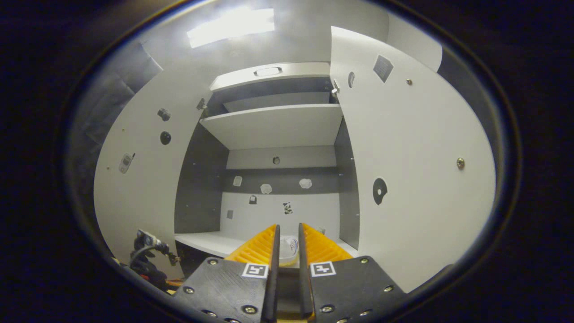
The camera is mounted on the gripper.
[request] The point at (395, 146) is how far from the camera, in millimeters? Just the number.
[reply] 131
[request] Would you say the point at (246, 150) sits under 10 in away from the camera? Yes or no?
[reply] No.
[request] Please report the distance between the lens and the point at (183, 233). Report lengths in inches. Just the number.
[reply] 12
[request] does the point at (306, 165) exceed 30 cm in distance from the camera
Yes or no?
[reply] Yes.
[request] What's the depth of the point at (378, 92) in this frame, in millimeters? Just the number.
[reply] 142
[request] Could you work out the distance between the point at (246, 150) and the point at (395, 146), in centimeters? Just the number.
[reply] 62
